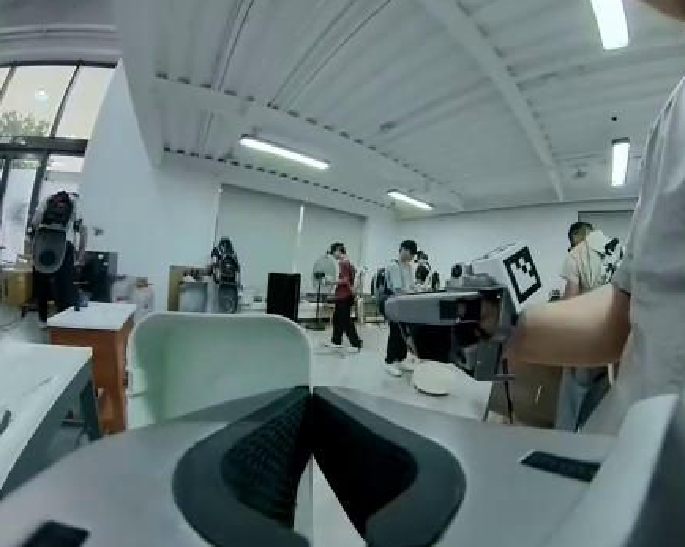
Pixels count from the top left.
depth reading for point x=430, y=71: 1.63 m.
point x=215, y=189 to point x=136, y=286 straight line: 2.10 m.
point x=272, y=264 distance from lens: 4.51 m.
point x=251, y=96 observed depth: 2.01 m.
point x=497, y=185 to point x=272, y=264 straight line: 4.33 m.
